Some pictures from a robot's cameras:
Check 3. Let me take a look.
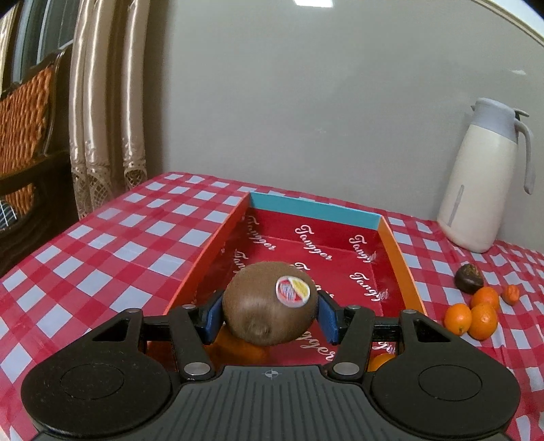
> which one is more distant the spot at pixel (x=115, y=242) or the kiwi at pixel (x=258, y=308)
spot at pixel (x=115, y=242)
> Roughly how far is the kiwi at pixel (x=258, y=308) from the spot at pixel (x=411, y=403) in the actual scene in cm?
8.0
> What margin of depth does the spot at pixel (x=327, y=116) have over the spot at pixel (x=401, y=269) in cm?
22.8
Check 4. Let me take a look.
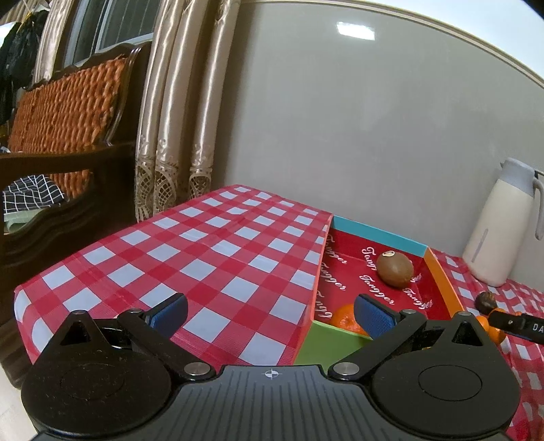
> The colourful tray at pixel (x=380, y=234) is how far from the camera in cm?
34.9
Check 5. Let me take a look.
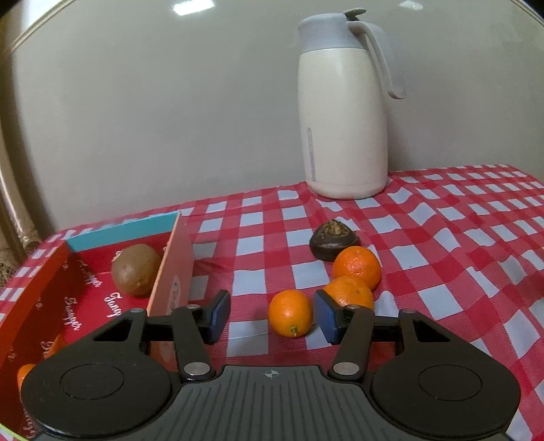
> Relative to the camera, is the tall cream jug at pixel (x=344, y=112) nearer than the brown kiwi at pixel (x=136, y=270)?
No
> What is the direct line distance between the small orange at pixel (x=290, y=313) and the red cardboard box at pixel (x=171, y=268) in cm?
9.3
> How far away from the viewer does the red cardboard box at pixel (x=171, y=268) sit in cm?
17.9
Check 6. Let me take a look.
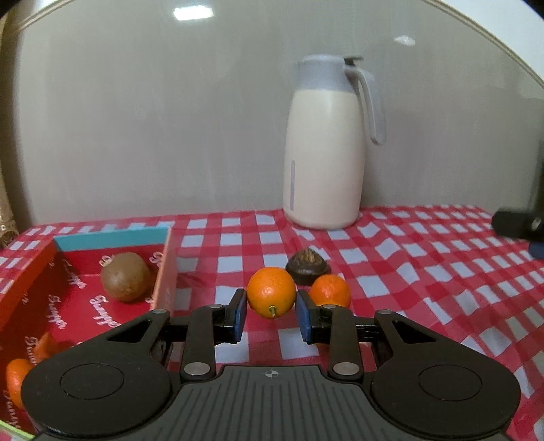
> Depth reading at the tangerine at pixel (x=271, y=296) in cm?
13.6
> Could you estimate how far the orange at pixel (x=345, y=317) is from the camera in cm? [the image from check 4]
20.0
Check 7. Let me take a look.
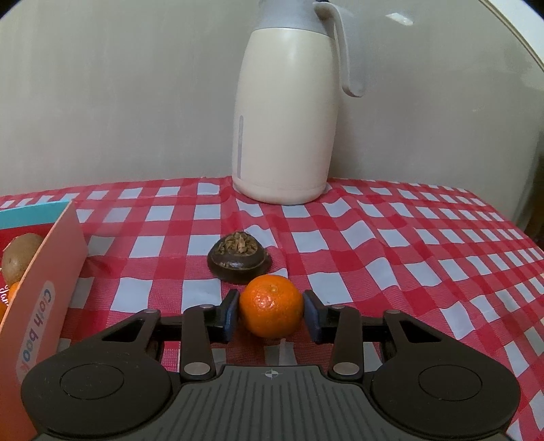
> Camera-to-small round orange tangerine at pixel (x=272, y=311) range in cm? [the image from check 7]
11.8
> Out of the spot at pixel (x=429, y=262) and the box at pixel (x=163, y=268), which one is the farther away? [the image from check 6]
spot at pixel (x=429, y=262)
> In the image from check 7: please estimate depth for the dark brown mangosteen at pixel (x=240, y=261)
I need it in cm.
17.9
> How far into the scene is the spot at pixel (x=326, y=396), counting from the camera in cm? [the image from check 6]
5.1
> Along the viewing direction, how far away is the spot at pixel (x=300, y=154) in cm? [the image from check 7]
26.5
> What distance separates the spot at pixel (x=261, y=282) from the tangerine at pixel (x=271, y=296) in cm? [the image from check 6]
1.0
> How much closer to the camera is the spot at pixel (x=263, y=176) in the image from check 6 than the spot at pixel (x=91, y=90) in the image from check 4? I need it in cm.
10.0
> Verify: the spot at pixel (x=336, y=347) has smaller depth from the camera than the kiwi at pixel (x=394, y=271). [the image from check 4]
Yes
